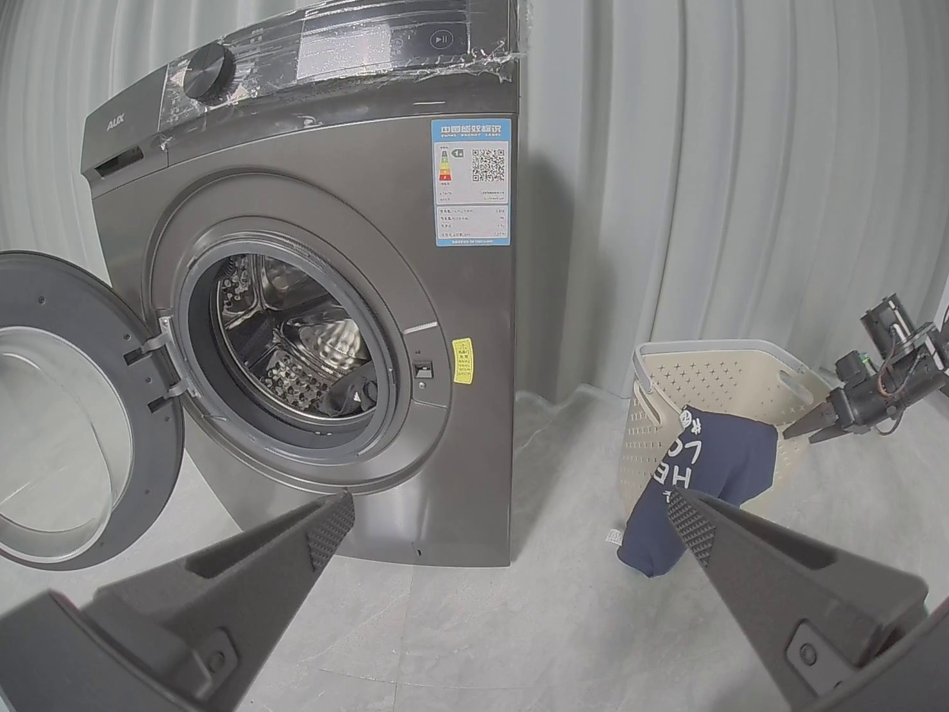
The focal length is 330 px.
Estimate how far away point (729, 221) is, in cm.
85.7
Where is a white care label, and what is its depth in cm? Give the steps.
Position in the image: (468, 148)
Endpoints: (471, 118), (473, 245)
Size in the image = √((473 − 471)² + (245 − 118)²) = 127 px
True size ≈ 10.9 cm
Distance = focal length × true size / size in the image = 330 × 10.9 / 127 = 28.3 cm
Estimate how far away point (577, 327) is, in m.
0.944
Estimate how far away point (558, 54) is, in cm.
63.4
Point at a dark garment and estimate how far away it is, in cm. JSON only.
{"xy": [722, 457], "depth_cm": 41.5}
